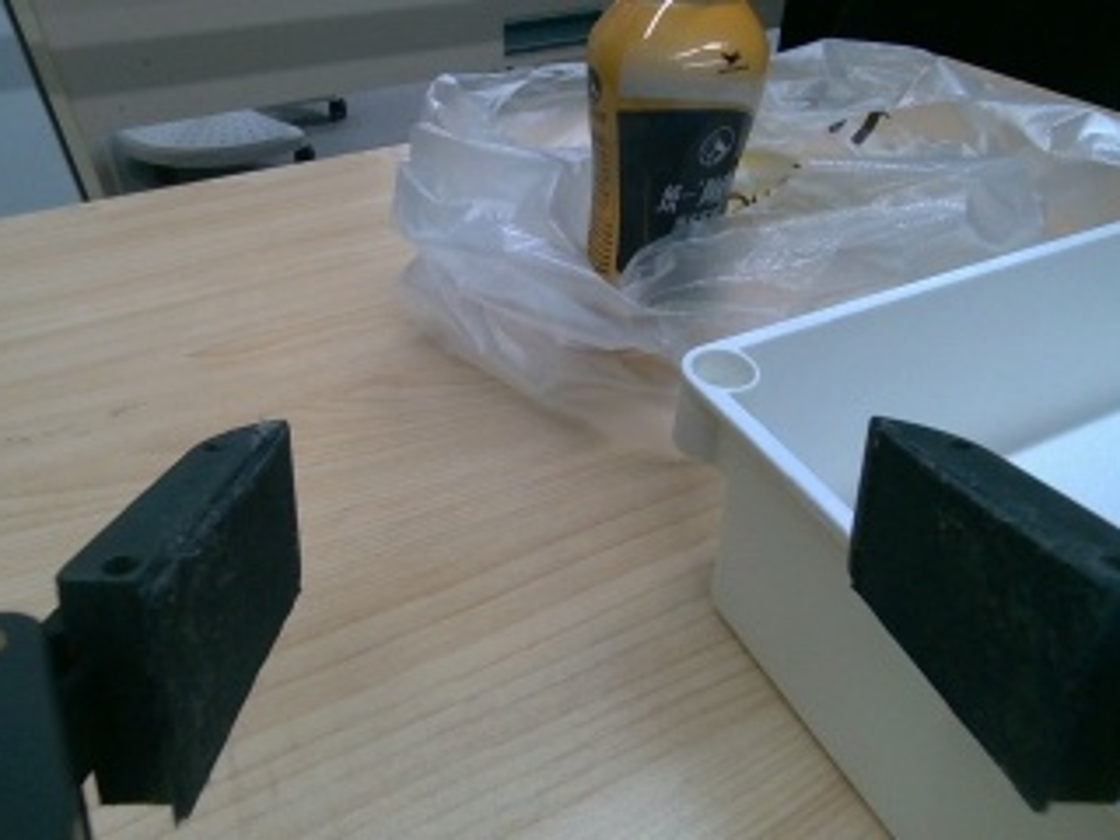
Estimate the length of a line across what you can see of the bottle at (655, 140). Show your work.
Actual size ≈ 4.9 cm
Edges: (593, 140), (743, 140)
Size in pixels = 743 − 593 = 150 px
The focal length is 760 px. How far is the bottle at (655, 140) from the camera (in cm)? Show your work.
Depth = focal length × actual size / size in pixels = 760 × 4.9 / 150 = 24.8 cm
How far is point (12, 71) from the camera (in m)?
1.142
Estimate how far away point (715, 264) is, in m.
0.212
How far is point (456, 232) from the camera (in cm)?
24.3
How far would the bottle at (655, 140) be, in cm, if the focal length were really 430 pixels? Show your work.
Depth = focal length × actual size / size in pixels = 430 × 4.9 / 150 = 14.0 cm
